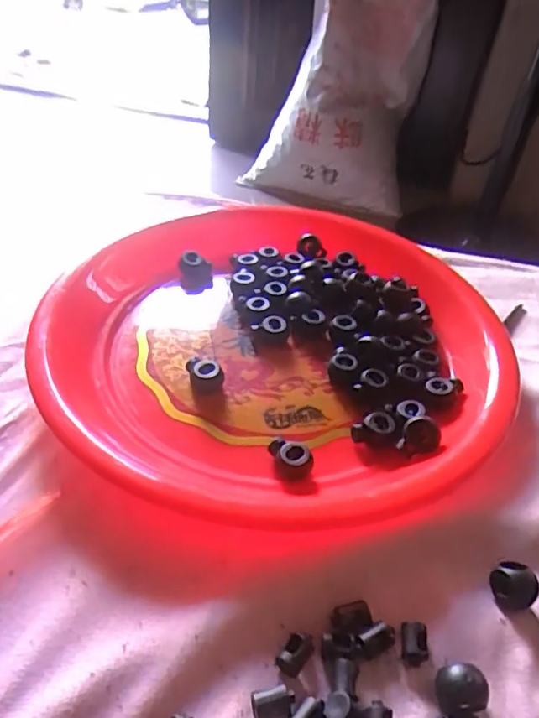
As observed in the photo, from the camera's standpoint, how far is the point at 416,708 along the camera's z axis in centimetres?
20.2

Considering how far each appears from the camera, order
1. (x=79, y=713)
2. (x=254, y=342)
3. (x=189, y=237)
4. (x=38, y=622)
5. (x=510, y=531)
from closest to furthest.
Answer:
(x=79, y=713) < (x=38, y=622) < (x=510, y=531) < (x=254, y=342) < (x=189, y=237)

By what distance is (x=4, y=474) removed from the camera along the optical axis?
0.262m

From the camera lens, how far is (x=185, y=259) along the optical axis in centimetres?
37.5

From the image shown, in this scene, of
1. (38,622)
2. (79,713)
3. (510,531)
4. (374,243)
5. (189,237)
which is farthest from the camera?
(189,237)

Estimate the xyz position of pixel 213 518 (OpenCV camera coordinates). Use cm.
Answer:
(-2.2, 6.4, 22.5)

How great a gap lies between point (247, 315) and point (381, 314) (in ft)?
0.268

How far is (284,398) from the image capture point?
0.302 meters

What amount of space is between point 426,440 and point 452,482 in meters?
0.033

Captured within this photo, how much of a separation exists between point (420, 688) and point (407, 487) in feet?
0.244

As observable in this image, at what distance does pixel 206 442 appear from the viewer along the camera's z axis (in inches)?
11.05

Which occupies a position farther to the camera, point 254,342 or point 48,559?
point 254,342

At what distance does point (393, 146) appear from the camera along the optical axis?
1.466 m

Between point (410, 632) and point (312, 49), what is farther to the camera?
point (312, 49)

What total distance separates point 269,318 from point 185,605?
16.9 centimetres

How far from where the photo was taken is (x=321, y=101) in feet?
4.218

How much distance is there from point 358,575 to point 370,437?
7.5 cm

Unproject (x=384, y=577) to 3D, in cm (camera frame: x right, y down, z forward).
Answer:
(4.6, 8.8, 22.5)

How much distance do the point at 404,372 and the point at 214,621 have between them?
16.5cm

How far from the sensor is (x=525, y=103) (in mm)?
1135

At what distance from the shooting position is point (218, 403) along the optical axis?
0.295m

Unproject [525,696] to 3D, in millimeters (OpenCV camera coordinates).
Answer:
(93, 123, 204)

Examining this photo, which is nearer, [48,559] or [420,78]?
[48,559]
